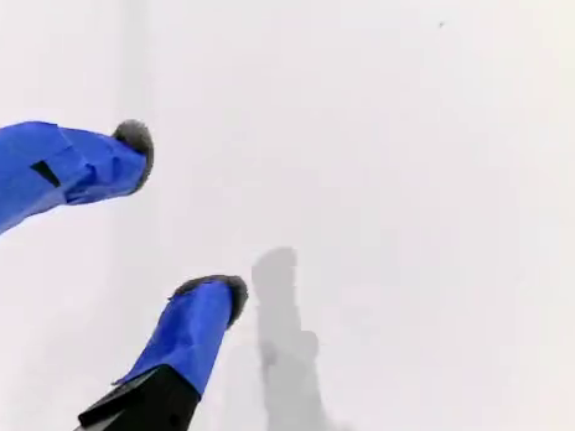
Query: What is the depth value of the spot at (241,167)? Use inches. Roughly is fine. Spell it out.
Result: Seven inches
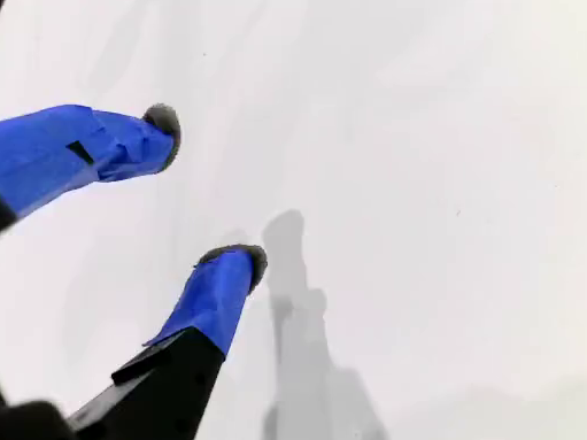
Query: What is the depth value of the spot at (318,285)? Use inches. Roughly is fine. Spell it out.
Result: Six inches
